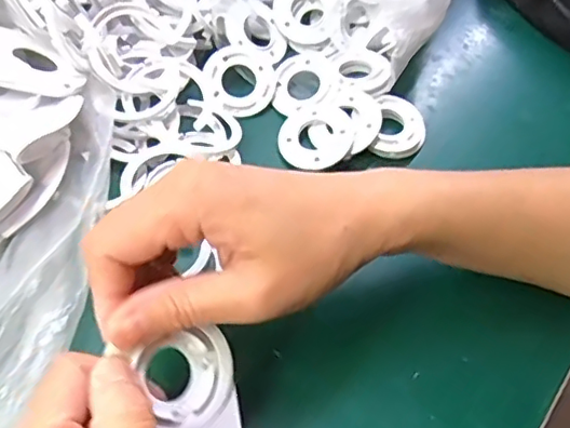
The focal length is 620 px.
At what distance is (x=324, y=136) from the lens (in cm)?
37.5

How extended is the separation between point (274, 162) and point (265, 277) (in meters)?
0.147

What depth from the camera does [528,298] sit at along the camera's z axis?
32.2 centimetres

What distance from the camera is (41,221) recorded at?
0.326 meters

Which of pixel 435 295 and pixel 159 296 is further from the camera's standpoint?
pixel 435 295

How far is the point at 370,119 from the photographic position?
374 mm

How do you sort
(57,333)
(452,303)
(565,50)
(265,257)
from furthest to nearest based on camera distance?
1. (565,50)
2. (452,303)
3. (57,333)
4. (265,257)

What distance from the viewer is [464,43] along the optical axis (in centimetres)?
45.0

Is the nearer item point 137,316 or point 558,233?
point 137,316

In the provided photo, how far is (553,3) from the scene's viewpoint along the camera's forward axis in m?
0.466

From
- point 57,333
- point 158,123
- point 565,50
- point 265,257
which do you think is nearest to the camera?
point 265,257

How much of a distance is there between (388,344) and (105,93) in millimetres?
206

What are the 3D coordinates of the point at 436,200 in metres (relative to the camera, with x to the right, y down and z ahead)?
(0.066, -0.006, 0.269)

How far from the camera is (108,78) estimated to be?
35.4 cm

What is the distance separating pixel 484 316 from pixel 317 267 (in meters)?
0.128

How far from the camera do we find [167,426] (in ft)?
0.808

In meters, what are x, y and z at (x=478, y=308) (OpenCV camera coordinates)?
(0.102, 0.050, 0.324)

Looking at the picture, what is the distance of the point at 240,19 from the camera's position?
0.395 meters

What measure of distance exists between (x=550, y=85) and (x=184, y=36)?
25.2cm

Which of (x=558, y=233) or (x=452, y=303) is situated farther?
(x=452, y=303)

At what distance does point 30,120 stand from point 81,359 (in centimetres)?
14.2

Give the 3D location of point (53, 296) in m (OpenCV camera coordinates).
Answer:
(-0.108, 0.039, 0.297)

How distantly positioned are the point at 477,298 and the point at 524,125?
0.150 metres
